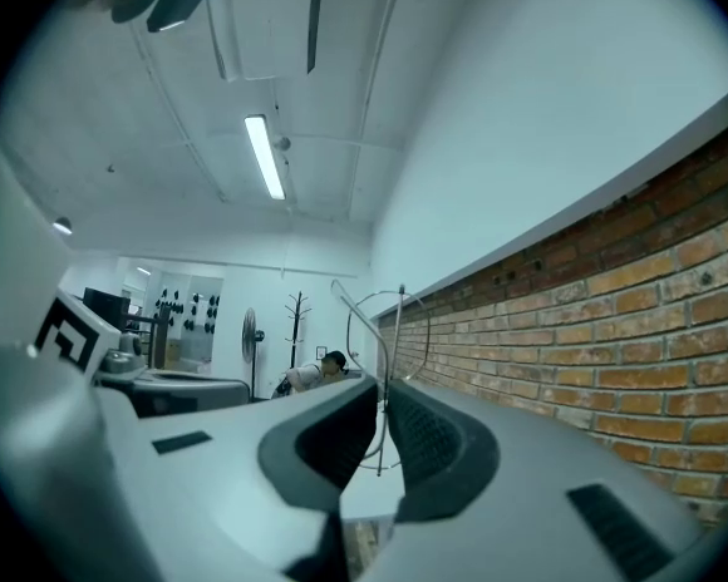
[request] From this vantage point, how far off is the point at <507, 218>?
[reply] 18.2 inches from the camera.
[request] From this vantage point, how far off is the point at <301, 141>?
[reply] 76.0 inches from the camera.
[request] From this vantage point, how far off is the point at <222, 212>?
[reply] 124.7 inches from the camera.
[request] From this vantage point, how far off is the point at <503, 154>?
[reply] 17.6 inches from the camera.
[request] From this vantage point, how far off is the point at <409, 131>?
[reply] 59.6 inches from the camera.
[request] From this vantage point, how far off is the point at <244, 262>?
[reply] 118.2 inches from the camera.
